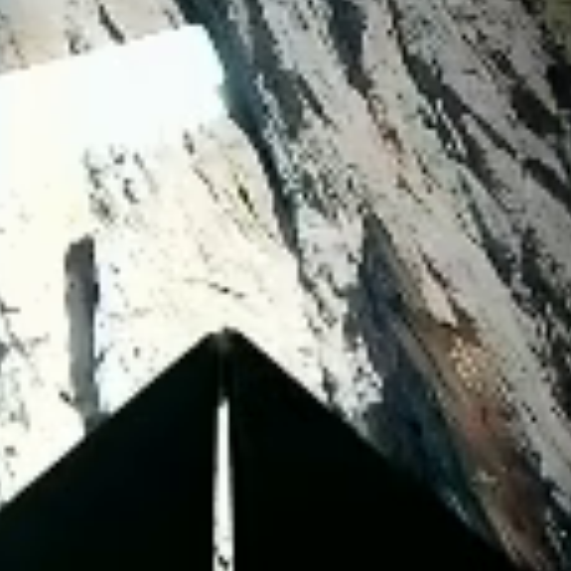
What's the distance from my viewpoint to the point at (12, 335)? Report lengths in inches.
~21.6 in

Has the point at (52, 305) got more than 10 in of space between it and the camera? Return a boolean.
true

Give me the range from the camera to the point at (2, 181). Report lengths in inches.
~22.1 in

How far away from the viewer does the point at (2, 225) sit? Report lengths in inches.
~21.9 in

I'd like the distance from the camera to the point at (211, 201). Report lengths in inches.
~23.7 in

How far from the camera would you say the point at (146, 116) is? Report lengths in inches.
~23.5 in

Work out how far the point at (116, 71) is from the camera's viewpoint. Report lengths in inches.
~23.5 in

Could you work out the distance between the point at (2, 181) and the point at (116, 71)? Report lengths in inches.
~3.3 in

